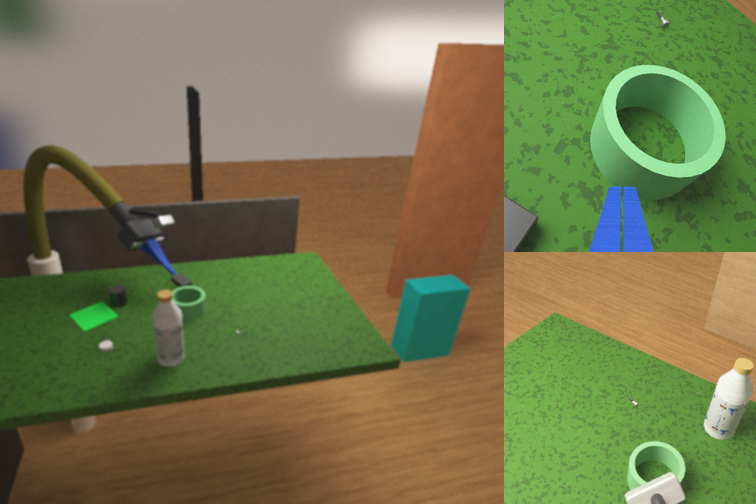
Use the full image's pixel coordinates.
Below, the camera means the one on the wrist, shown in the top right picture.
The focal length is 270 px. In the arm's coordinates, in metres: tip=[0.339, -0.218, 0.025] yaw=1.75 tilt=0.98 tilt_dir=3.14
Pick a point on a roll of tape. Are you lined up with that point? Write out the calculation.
Roll of tape: at (674, 106)
Where the gripper would land, going straight down: (592, 226)
Offset right in the image ≈ 0.063 m
Offset up in the image ≈ 0.098 m
Image right, in the arm's axes = (cos(yaw), sin(yaw)) = (cos(1.75), sin(1.75)) = (-0.178, 0.984)
Image up, in the arm's axes = (-sin(yaw), cos(yaw)) = (-0.984, -0.178)
Move = offset right · image right + offset up · image up = 0.063 · (-0.178, 0.984) + 0.098 · (-0.984, -0.178) = (-0.108, 0.045) m
Target = tip + move = (0.339, -0.218) + (-0.108, 0.045) = (0.231, -0.173) m
Distance to move = √((-0.108)² + 0.045²) = 0.117 m
Lined up (within 0.02 m)? 0.117 ≥ 0.02, so no
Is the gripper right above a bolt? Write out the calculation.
Bolt: at (664, 22)
Where the gripper would land, going straight down: (592, 226)
Offset right in the image ≈ 0.069 m
Offset up in the image ≈ 0.235 m
Image right, in the arm's axes = (cos(yaw), sin(yaw)) = (cos(1.75), sin(1.75)) = (-0.178, 0.984)
Image up, in the arm's axes = (-sin(yaw), cos(yaw)) = (-0.984, -0.178)
Move = offset right · image right + offset up · image up = 0.069 · (-0.178, 0.984) + 0.235 · (-0.984, -0.178) = (-0.244, 0.026) m
Target = tip + move = (0.339, -0.218) + (-0.244, 0.026) = (0.095, -0.192) m
Distance to move = √((-0.244)² + 0.026²) = 0.245 m
Lined up (within 0.02 m)? 0.245 ≥ 0.02, so no
